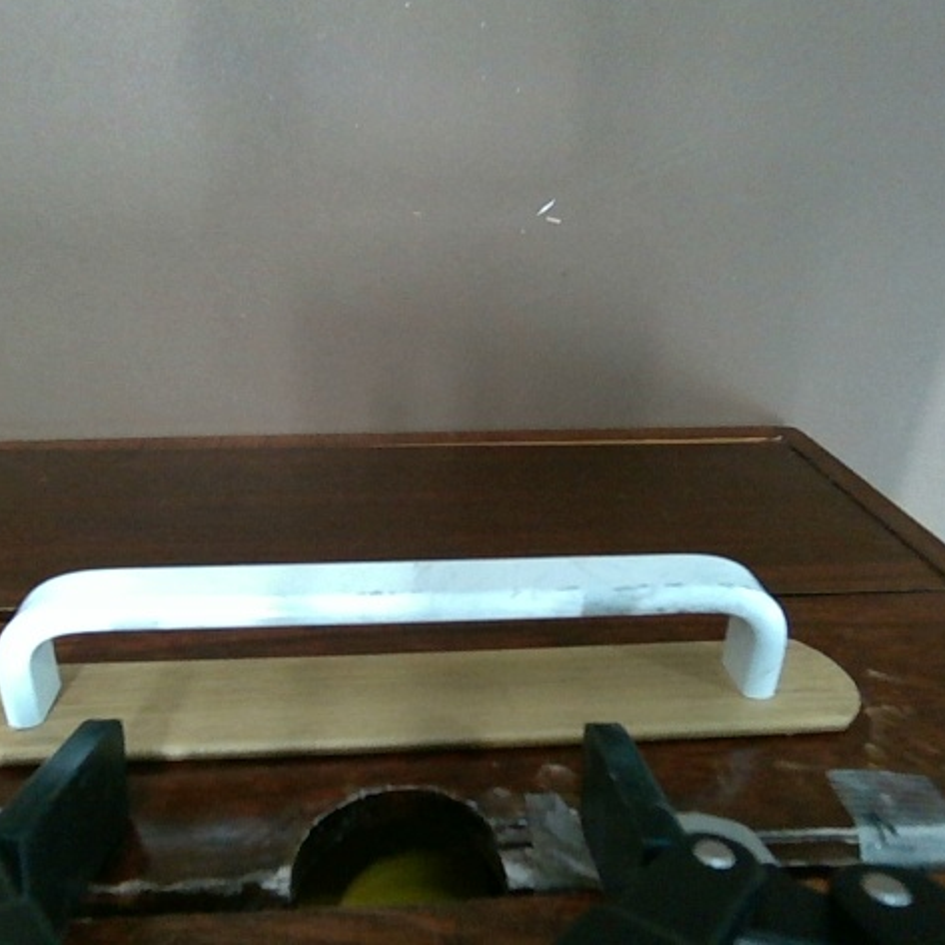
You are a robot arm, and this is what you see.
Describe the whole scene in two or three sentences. A white bar handle is fixed to a light wooden board with a rounded end, resting on a dark brown wooden surface. In front of it is a round hole with something yellowish inside, with worn patches and pieces of tape nearby. Dark gripper fingers reach in from the bottom, and a plain grey wall fills the background.
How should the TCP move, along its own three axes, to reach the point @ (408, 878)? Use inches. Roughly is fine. 0 in to the right, 0 in down, 1 in back
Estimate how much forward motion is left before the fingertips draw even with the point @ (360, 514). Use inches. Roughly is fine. about 4 in
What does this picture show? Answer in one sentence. It shows a gripper in front of a white handle attached to a pale wooden board on a dark brown wooden surface.
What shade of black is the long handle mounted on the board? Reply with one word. White
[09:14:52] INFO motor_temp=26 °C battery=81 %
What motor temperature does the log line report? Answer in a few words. 26 °C
